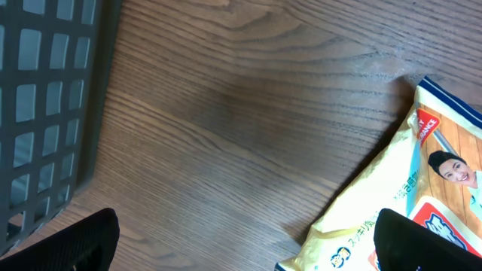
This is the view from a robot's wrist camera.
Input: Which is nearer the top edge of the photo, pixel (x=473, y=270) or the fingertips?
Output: The fingertips
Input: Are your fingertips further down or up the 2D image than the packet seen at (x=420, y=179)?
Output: Down
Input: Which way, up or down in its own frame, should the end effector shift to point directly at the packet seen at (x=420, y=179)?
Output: Down
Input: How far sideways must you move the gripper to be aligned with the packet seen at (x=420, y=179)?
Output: 14.1 centimetres to the right
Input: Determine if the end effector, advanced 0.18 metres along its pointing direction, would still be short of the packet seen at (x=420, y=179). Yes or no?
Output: No
